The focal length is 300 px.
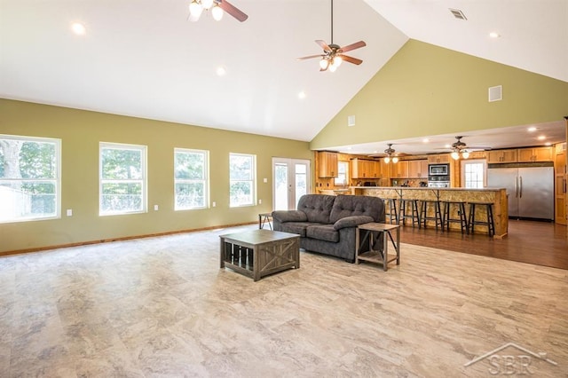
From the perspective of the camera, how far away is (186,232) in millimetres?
7137

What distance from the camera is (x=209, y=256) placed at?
4.82 metres

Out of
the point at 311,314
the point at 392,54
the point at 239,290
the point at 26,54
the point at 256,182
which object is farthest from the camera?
the point at 256,182

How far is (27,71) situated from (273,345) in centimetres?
547

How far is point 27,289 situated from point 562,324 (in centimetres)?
535

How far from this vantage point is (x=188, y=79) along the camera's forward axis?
5.74 metres

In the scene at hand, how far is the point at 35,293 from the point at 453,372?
408 centimetres

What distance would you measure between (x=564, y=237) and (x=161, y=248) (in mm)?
7986

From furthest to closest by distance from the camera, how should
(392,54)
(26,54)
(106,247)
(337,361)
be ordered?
(392,54), (106,247), (26,54), (337,361)

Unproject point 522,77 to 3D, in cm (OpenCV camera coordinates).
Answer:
(448, -209, 563)

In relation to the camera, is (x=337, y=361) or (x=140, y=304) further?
(x=140, y=304)

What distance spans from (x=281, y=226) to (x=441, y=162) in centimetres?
816

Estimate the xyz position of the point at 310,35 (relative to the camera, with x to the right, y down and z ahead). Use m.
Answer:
(0.48, -2.82, 5.51)

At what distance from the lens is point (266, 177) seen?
9.02 meters

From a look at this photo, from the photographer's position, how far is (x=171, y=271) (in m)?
4.10

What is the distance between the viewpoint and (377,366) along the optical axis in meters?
1.97

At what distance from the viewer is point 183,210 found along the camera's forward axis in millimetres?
7238

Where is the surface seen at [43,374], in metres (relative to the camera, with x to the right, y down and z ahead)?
(-1.54, 1.19, 1.92)

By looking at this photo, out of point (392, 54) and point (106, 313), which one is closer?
point (106, 313)

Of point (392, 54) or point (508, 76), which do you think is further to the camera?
point (392, 54)

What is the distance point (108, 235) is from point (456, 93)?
791cm

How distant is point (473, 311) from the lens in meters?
2.76

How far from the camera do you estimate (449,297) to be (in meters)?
3.10
